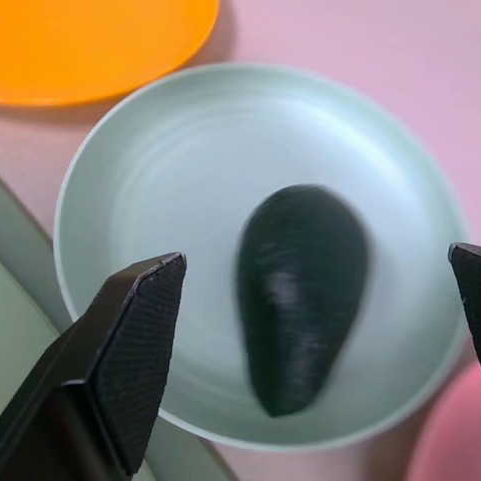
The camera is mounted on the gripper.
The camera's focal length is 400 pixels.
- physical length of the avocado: 9 centimeters
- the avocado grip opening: 5 centimeters
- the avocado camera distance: 14 centimeters
